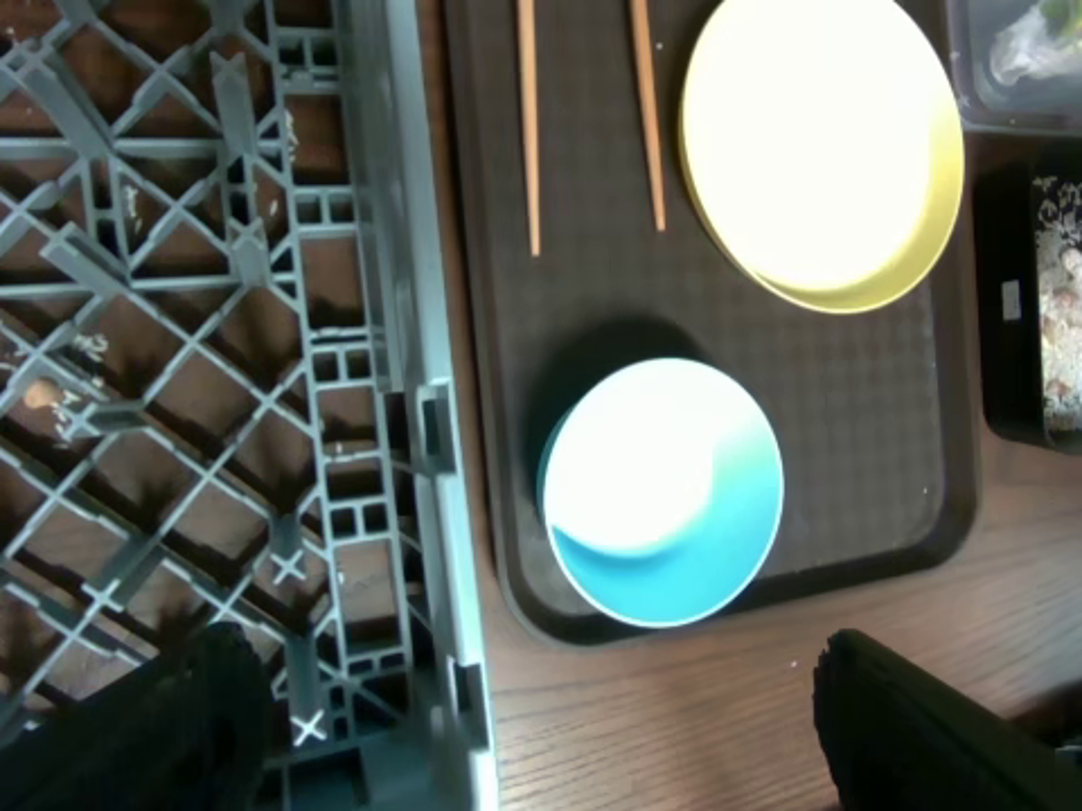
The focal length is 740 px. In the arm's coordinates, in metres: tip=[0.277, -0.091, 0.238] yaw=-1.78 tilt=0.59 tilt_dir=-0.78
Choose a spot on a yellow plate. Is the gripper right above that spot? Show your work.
Yellow plate: pixel (819, 109)
Going straight down, the gripper lands at: (348, 500)
Error right in the image ≈ 0.250 m
Error up in the image ≈ 0.213 m
Image right, in the arm's axes = (cos(yaw), sin(yaw)) = (cos(-1.78), sin(-1.78)) = (-0.208, -0.978)
Image up, in the arm's axes = (-sin(yaw), cos(yaw)) = (0.978, -0.208)
Move = error right * image right + error up * image up = 0.250 * (-0.208, -0.978) + 0.213 * (0.978, -0.208) = (0.156, -0.289) m
Target = tip + move = (0.277, -0.091) + (0.156, -0.289) = (0.433, -0.380) m
Distance to move = sqrt(0.156^2 + (-0.289)^2) = 0.328 m
Lined up (within 0.02 m)? 0.328 >= 0.02, so no
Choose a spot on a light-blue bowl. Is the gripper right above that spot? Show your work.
Light-blue bowl: pixel (659, 483)
Going straight down, the gripper lands at: (348, 500)
Error right in the image ≈ 0.153 m
Error up in the image ≈ 0.005 m
Image right, in the arm's axes = (cos(yaw), sin(yaw)) = (cos(-1.78), sin(-1.78)) = (-0.208, -0.978)
Image up, in the arm's axes = (-sin(yaw), cos(yaw)) = (0.978, -0.208)
Move = error right * image right + error up * image up = 0.153 * (-0.208, -0.978) + 0.005 * (0.978, -0.208) = (-0.027, -0.151) m
Target = tip + move = (0.277, -0.091) + (-0.027, -0.151) = (0.250, -0.242) m
Distance to move = sqrt((-0.027)^2 + (-0.151)^2) = 0.153 m
Lined up (within 0.02 m)? 0.153 >= 0.02, so no
